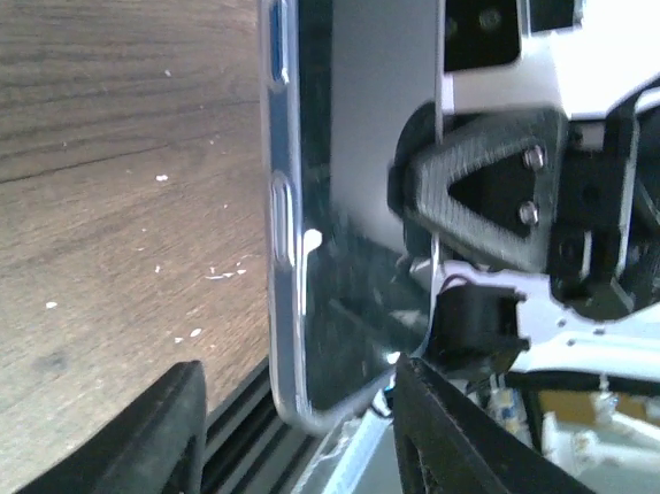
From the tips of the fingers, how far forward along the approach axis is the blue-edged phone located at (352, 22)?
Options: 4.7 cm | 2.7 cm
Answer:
4.7 cm
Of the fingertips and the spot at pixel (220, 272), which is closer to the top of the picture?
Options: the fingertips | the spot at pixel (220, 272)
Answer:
the spot at pixel (220, 272)
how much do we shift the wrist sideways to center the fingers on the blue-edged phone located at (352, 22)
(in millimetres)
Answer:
13 mm right.
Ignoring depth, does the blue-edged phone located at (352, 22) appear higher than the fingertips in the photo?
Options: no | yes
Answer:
yes
